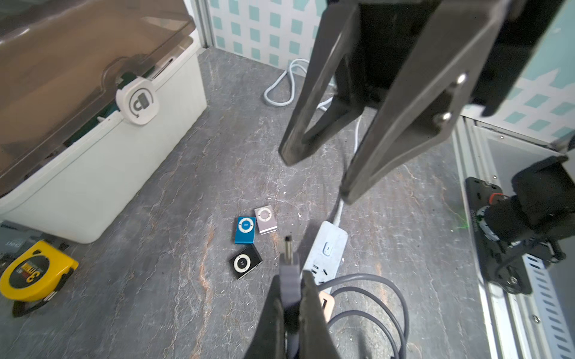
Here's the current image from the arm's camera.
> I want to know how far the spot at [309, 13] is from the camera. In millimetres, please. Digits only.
496
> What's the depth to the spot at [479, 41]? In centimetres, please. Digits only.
7.3
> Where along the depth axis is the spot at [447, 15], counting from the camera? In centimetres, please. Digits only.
7.6
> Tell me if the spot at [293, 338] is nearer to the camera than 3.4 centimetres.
no
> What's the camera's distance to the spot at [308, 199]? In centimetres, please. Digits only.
36.5
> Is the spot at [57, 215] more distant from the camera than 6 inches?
yes
